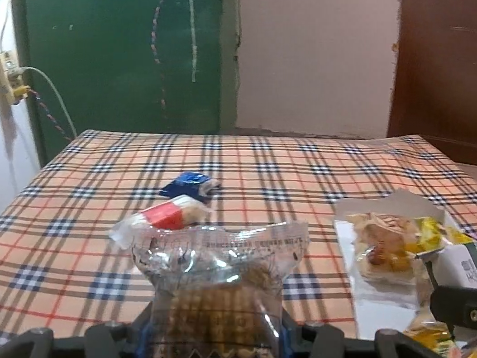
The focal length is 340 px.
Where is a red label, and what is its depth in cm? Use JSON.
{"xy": [166, 216], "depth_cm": 39.4}
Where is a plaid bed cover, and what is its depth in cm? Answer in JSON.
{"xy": [45, 265], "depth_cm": 35.5}
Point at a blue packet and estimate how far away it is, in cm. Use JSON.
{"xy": [198, 185], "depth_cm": 46.2}
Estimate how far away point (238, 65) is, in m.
1.50
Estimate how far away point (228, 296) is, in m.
0.11
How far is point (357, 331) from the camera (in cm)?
28.1
